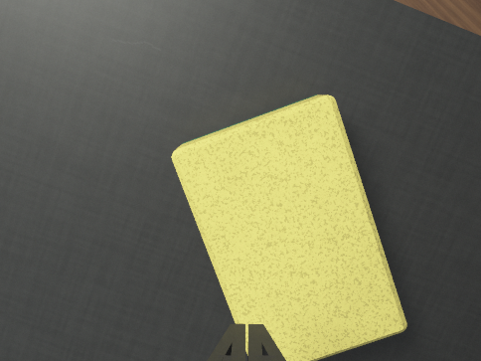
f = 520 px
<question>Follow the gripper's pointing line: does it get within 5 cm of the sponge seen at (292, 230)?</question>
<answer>yes</answer>
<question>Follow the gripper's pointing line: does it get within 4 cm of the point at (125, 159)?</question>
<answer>no</answer>
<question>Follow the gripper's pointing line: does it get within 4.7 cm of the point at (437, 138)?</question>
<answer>no</answer>
